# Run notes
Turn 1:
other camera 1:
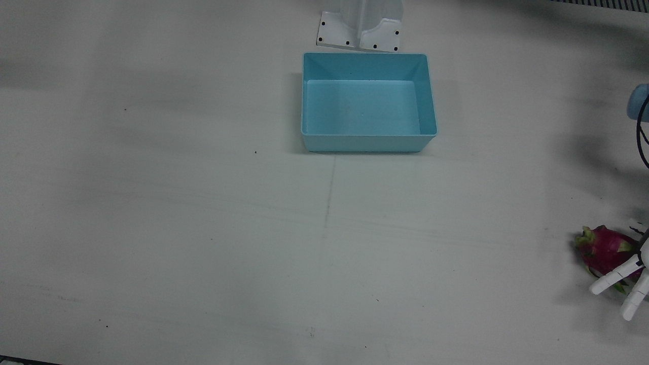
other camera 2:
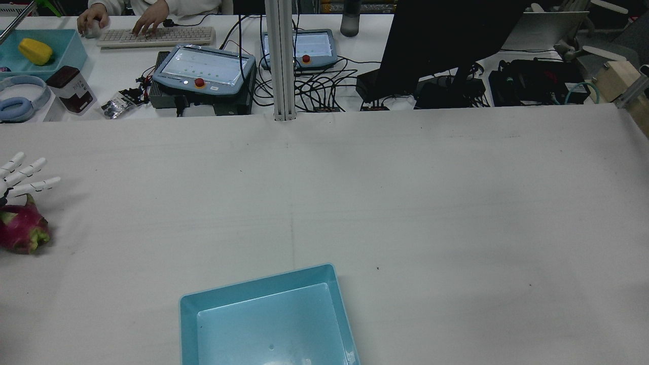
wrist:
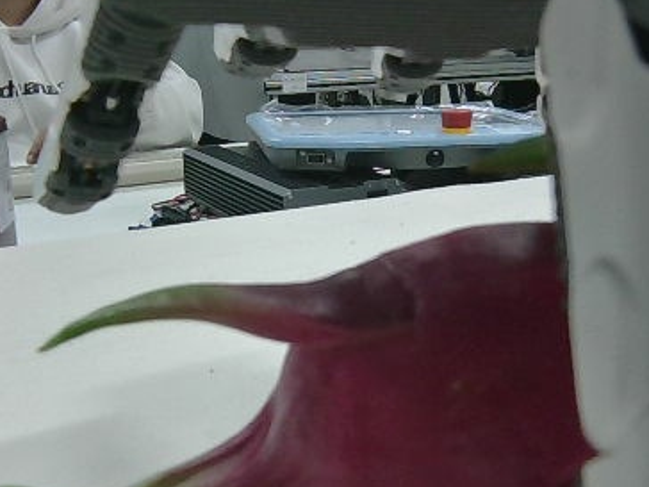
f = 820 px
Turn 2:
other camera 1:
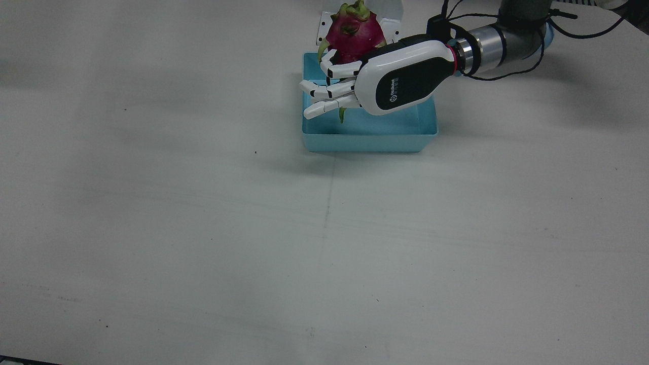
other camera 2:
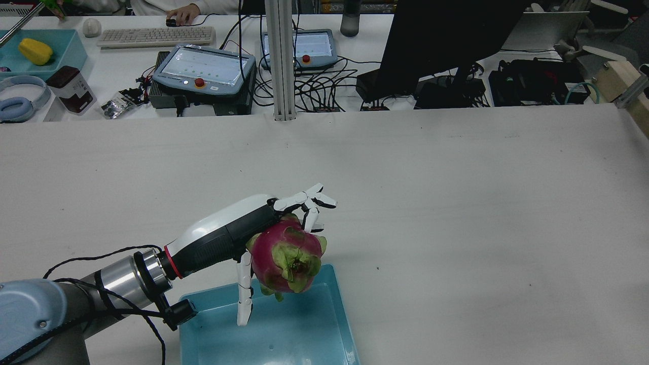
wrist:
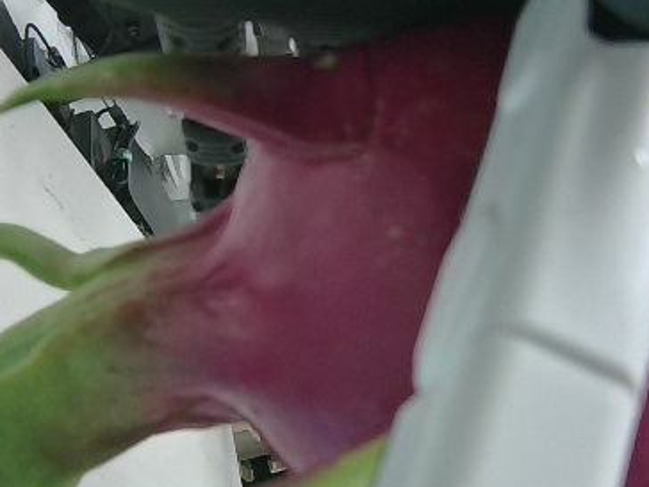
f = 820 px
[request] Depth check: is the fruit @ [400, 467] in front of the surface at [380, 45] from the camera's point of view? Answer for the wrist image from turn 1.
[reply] No
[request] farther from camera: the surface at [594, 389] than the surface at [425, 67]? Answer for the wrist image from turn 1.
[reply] No
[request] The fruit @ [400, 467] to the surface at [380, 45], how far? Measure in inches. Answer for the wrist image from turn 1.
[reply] Roughly 2.6 inches
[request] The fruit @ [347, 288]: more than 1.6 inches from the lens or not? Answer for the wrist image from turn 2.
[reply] Yes
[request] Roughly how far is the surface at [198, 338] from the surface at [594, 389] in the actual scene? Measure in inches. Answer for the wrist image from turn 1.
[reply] Roughly 11.5 inches
